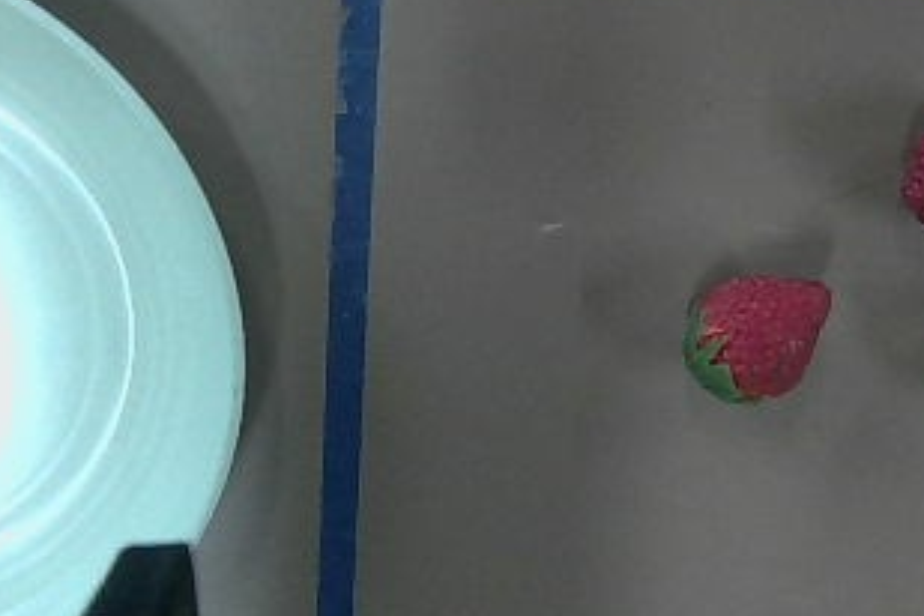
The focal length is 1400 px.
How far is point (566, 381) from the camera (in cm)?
37.6
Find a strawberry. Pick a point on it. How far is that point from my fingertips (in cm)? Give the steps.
Where the fingertips would meet: at (615, 580), depth ≈ 15.9 cm
Strawberry: at (761, 321), depth ≈ 35.0 cm
Forward = object depth − fingertip depth = 35.0 − 15.9 = 19.1 cm
Right of the fingertips ≈ 5.0 cm
Down from the fingertips ≈ -1.8 cm
Straight-line distance = √(forward² + right² + down²) = √(19.1² + 5.0² + (-1.8)²) = 19.8 cm
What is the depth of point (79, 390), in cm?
35.4
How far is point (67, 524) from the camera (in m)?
0.360
